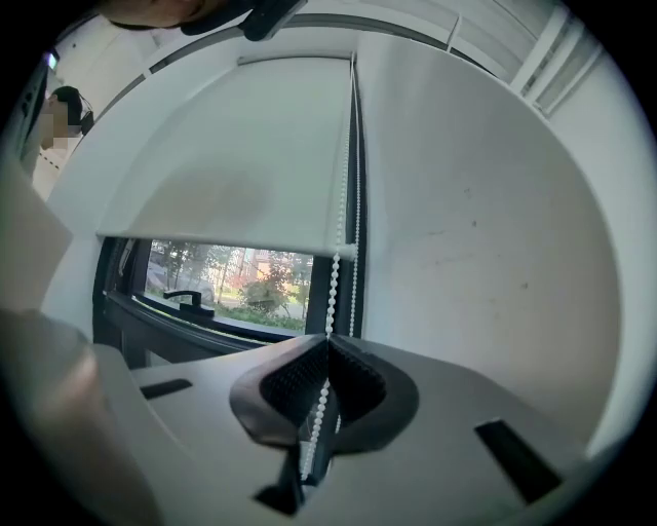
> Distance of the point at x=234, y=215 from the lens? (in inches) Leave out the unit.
7.9
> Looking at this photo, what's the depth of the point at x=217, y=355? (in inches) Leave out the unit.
8.9
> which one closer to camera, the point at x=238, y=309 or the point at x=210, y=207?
point at x=210, y=207
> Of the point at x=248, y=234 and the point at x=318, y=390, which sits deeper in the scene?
point at x=248, y=234
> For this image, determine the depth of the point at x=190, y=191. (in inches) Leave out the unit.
8.2
